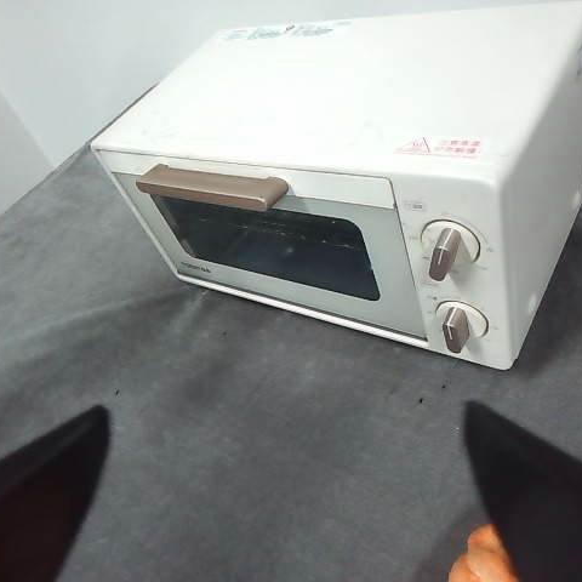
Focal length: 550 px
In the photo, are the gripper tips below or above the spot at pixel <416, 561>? Above.
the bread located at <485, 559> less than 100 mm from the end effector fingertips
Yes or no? No.
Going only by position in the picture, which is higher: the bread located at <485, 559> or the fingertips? The fingertips.
